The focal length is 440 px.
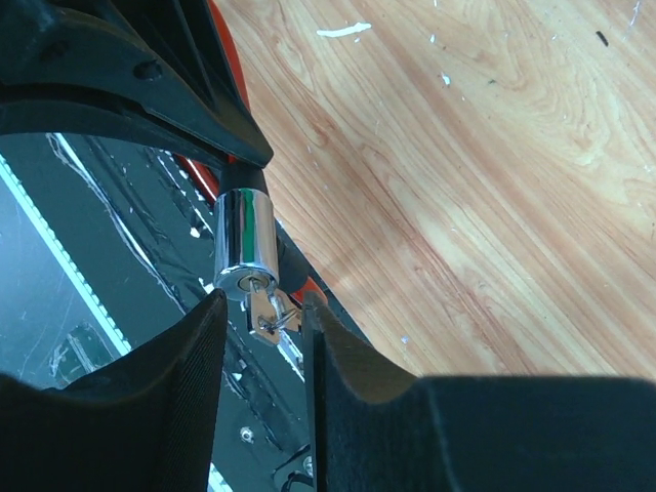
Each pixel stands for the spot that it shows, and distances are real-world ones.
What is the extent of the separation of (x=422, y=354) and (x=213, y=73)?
0.684 ft

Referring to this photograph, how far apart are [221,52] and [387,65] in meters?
0.132

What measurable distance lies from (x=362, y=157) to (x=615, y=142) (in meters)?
0.141

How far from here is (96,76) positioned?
0.116 meters

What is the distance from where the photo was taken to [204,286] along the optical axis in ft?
1.014

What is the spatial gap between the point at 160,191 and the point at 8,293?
162 millimetres

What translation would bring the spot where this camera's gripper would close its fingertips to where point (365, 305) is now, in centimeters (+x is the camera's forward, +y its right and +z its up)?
(14.4, 4.5, -2.0)

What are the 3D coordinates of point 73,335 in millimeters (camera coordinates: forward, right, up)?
(327, -200, -71)

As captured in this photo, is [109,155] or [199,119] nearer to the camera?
[199,119]

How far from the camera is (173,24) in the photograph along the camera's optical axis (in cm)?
15.3

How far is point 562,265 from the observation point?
0.272 m

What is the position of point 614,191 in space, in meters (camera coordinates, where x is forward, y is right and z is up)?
(0.265, 0.161, 0.031)

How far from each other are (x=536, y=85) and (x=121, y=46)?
0.776 feet

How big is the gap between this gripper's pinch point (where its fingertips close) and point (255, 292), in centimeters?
1.3

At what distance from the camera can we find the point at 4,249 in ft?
1.085

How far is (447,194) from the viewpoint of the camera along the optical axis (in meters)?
0.279

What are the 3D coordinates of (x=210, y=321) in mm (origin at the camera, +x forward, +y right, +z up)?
(109, -30, -19)

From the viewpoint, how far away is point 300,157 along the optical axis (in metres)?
0.291

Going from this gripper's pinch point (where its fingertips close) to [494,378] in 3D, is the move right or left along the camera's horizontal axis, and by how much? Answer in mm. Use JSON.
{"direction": "right", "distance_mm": 34}

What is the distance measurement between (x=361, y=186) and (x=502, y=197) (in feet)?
0.276

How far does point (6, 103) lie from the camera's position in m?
0.103

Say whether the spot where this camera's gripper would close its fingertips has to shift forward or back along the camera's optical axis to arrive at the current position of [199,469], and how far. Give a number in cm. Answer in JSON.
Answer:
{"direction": "back", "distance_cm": 5.5}

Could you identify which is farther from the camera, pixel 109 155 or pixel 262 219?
pixel 109 155

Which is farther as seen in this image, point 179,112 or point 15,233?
point 15,233

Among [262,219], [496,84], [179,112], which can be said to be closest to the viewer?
[179,112]

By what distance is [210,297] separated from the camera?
0.131 m

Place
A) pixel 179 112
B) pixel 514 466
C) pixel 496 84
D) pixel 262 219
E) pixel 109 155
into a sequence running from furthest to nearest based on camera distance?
1. pixel 109 155
2. pixel 496 84
3. pixel 262 219
4. pixel 179 112
5. pixel 514 466
